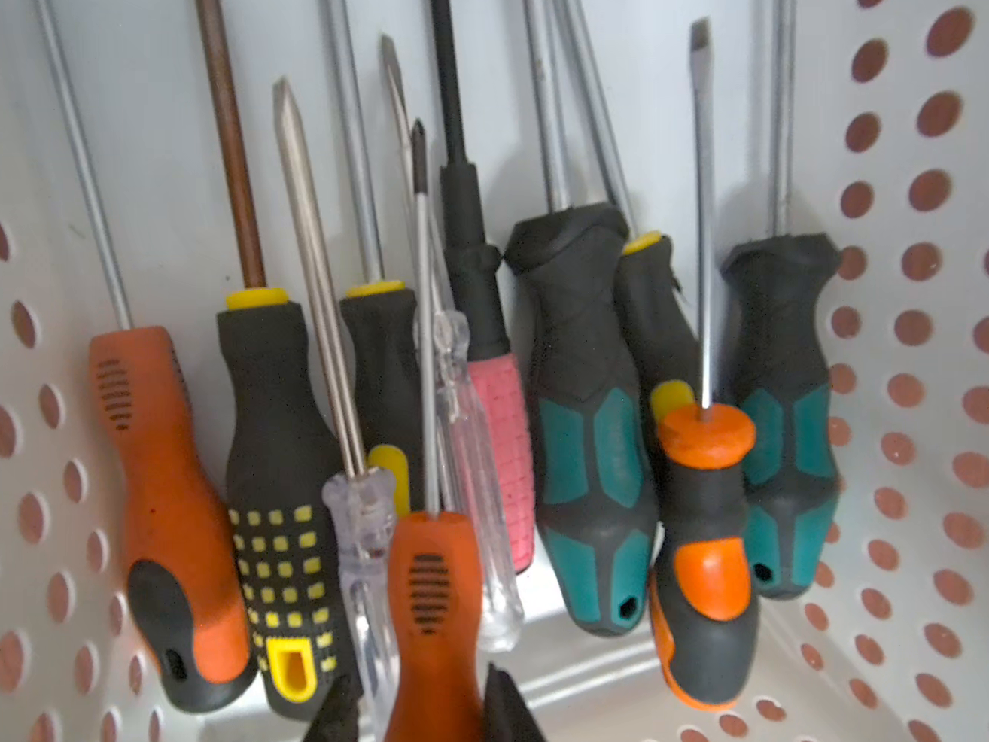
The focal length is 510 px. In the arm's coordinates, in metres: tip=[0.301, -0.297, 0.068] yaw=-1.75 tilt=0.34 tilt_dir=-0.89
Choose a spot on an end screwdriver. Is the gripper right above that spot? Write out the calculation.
End screwdriver: at (283, 459)
Going straight down, the gripper lands at: (421, 695)
Gap right in the image ≈ -0.024 m
Gap up in the image ≈ 0.034 m
Image right, in the arm's axes = (cos(yaw), sin(yaw)) = (cos(-1.75), sin(-1.75)) = (-0.178, -0.984)
Image up, in the arm's axes = (-sin(yaw), cos(yaw)) = (0.984, -0.178)
Move = gap right * image right + gap up * image up = -0.024 * (-0.178, -0.984) + 0.034 * (0.984, -0.178) = (0.038, 0.018) m
New position = tip + move = (0.301, -0.297) + (0.038, 0.018) = (0.339, -0.279) m
Distance to move = sqrt(0.038^2 + 0.018^2) = 0.042 m
Lined up (within 0.02 m)? 0.042 >= 0.02, so no
